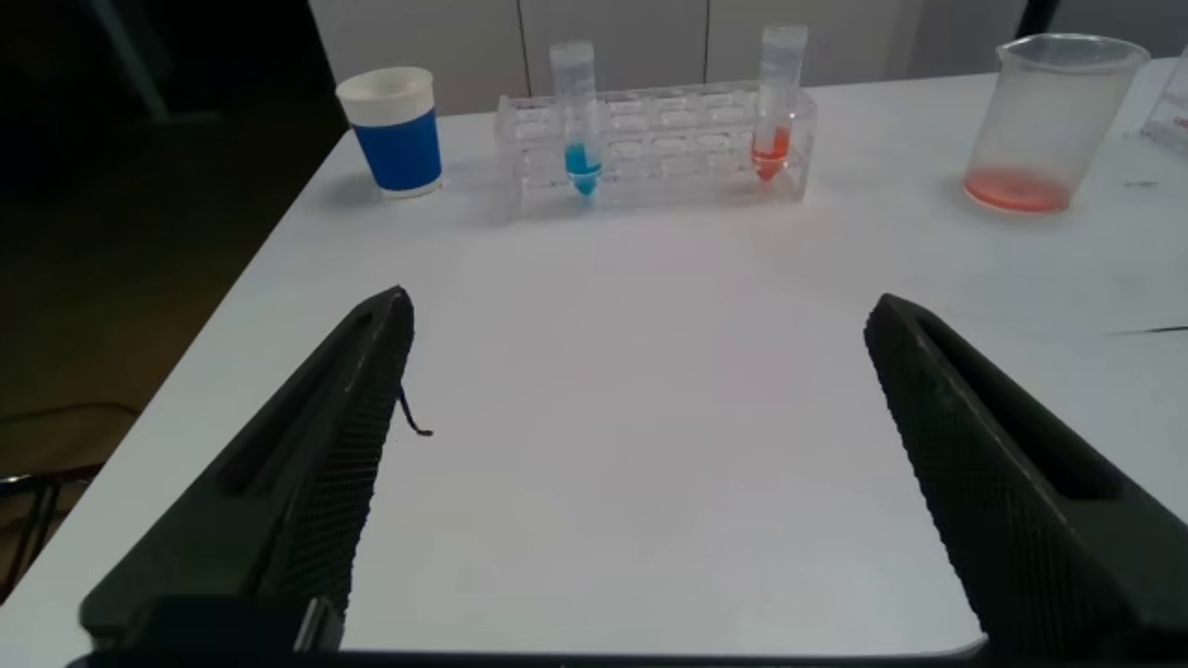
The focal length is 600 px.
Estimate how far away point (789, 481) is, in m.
0.283
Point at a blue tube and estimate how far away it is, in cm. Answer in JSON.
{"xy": [578, 136], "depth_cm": 45.6}
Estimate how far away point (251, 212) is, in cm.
219.8
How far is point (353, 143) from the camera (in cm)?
62.4
